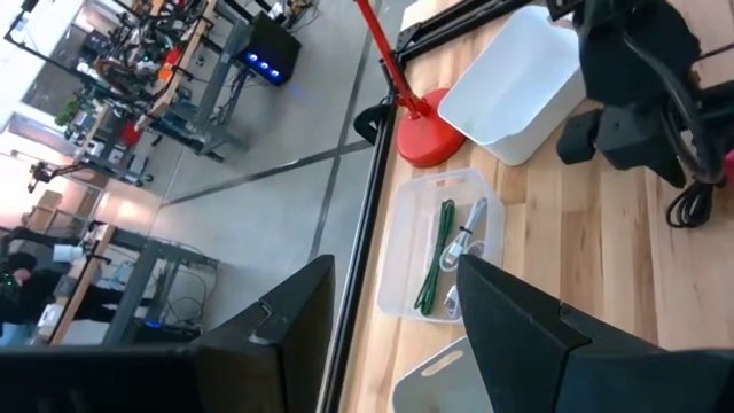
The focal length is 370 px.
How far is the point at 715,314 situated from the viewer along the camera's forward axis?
0.34 metres

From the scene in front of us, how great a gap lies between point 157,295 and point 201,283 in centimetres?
32.6

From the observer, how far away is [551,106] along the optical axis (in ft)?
1.56

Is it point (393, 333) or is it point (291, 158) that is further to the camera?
point (291, 158)

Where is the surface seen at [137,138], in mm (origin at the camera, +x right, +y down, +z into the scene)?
(-2723, -837, 4311)

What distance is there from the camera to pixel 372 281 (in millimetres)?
641

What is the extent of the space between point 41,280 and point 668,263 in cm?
306.1

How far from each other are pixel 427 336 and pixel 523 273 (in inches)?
6.35

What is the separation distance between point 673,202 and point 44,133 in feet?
16.78

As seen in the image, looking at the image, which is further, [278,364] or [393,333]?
[393,333]

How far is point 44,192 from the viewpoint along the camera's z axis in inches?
153.96

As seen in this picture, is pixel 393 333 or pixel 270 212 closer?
pixel 393 333

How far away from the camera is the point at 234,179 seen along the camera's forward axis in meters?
3.62

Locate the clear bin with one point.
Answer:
[401,247]

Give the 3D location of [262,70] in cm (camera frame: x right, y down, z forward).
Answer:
(-101.8, -131.7, 350.1)

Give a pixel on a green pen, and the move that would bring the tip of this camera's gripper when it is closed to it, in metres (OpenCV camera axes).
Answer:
[436,255], offset (0.089, 0.049, 0.444)

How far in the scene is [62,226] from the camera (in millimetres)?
3984

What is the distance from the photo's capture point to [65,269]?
233.4cm

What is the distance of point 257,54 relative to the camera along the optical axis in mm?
3371
